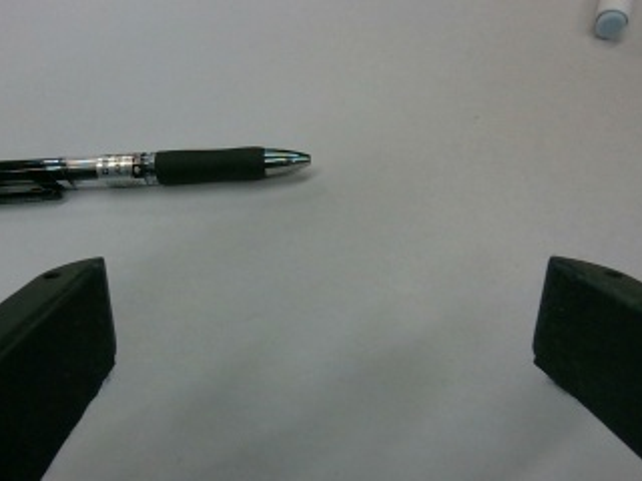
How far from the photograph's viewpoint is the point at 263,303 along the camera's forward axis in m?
0.14

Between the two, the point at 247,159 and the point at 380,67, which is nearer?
the point at 247,159

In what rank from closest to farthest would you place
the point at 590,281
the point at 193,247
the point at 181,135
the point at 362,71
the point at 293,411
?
the point at 590,281, the point at 293,411, the point at 193,247, the point at 181,135, the point at 362,71

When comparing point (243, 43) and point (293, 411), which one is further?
point (243, 43)

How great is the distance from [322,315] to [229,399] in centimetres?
3.6

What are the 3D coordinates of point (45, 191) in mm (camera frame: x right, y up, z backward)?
(-101, 18, -151)

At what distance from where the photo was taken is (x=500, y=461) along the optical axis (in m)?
0.12

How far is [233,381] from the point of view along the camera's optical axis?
12.3 centimetres

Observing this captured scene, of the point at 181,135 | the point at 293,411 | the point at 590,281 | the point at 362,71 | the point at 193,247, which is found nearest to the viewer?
the point at 590,281

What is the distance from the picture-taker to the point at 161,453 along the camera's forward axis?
0.11 metres

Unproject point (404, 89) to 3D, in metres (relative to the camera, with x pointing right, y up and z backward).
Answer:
(0.035, 0.064, -0.187)

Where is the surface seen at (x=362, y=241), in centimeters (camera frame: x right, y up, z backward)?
(1.3, 0.0, -14.8)

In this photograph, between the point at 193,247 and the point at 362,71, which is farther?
the point at 362,71

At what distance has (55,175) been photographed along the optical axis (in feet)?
0.49

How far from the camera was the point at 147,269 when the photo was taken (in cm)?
14.1

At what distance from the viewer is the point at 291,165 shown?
155 millimetres

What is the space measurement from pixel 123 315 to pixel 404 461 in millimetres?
92

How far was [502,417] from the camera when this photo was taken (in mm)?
121

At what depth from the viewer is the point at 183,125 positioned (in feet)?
0.57

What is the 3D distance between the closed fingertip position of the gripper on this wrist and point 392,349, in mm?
35

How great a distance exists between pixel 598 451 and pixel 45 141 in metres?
0.21

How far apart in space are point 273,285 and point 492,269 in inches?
2.76

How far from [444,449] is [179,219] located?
0.358 ft

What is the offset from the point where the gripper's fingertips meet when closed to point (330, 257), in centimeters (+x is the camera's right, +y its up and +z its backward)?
(0.2, 0.2, -3.1)

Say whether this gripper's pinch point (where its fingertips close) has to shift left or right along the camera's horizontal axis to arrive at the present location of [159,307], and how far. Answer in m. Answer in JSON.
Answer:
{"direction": "left", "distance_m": 0.052}

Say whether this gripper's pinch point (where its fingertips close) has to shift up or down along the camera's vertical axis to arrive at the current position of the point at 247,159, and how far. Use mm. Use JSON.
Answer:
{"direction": "up", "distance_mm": 36}

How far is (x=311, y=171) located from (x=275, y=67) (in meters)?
0.06
